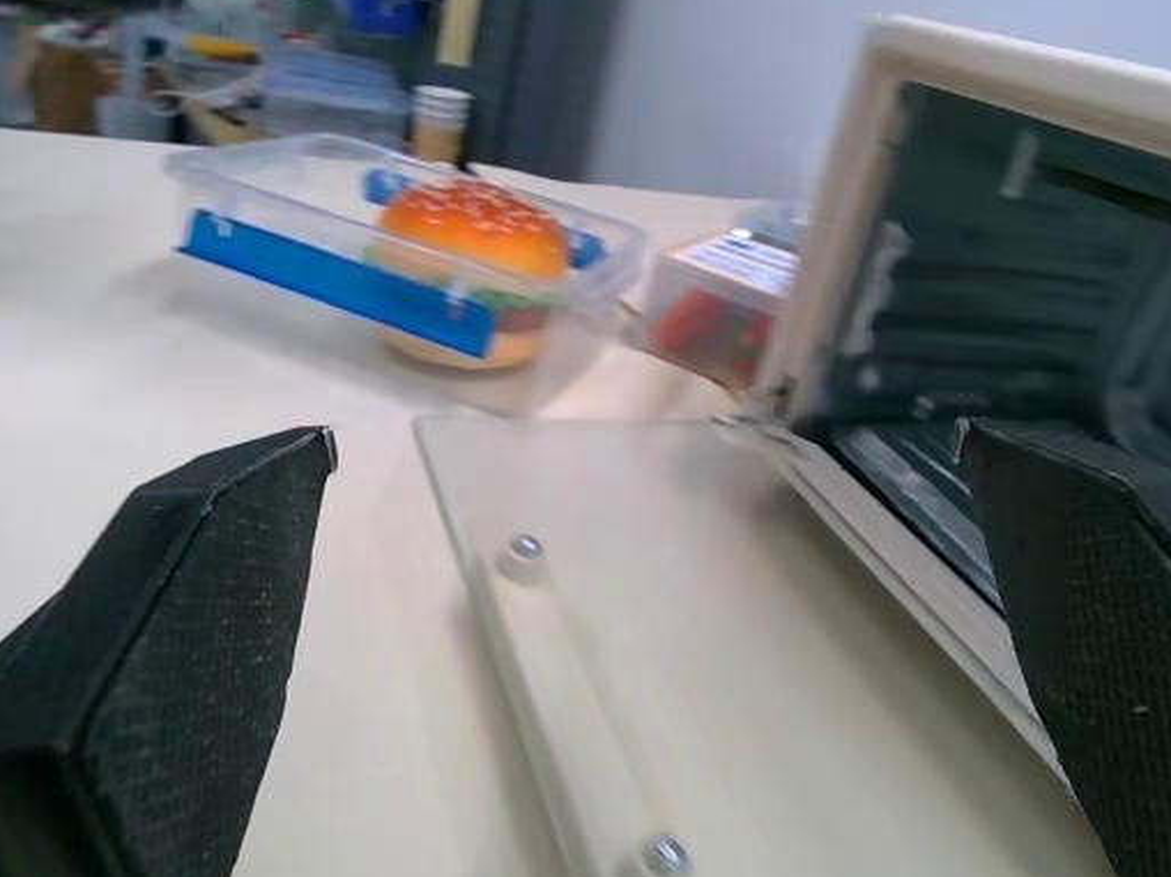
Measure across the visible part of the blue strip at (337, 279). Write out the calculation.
Real size ≈ 13.9 cm
Endpoints: (189, 227), (490, 334)
Size in the image = √((490 - 189)² + (334 - 227)²) = 319 px
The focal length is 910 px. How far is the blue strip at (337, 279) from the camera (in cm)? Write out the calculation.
Distance from the camera = focal length × real size / size in the image = 910 × 13.9 / 319 = 39.7 cm
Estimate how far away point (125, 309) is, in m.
0.422
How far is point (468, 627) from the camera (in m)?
0.268
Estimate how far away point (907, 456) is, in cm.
34.3
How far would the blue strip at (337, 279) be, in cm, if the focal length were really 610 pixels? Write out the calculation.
Distance from the camera = focal length × real size / size in the image = 610 × 13.9 / 319 = 26.6 cm
